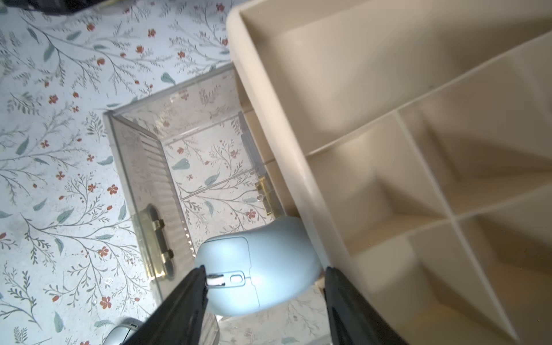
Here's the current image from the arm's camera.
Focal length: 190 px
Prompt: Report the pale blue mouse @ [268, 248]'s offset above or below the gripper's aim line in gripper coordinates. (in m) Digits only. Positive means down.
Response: 0.027

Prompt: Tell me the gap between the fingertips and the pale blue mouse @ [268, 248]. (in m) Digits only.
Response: 0.051

